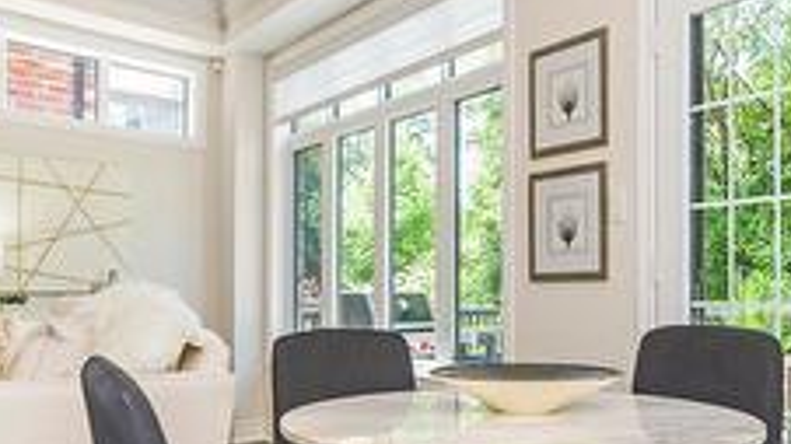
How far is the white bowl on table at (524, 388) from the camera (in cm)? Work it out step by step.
Edge pixels: (429, 377), (619, 380)
True span ~ 35.5 cm
Span in pixels = sqrt((619 - 429)**2 + (380 - 377)**2) = 190 px
Focal length ~ 780 px
Distance = focal length * true span / span in pixels = 780 * 35.5 / 190 = 145.7 cm
